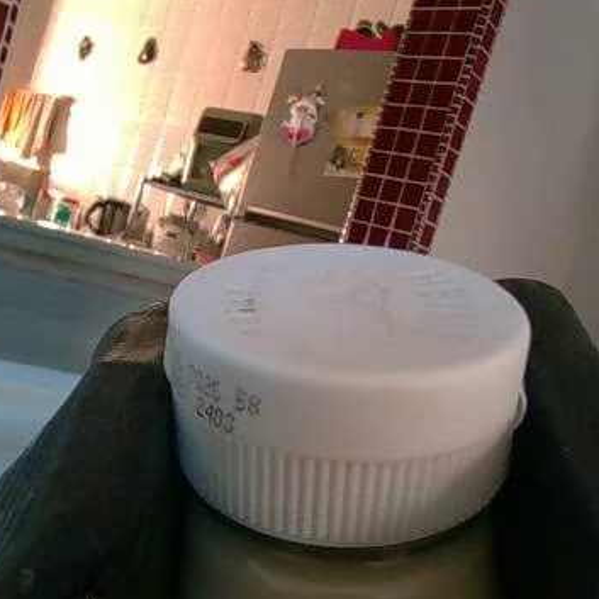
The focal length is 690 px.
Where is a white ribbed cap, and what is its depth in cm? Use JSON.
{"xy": [348, 377], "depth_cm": 5.7}
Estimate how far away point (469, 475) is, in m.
0.061
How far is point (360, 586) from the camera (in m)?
0.062
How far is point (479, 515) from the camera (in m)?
0.066
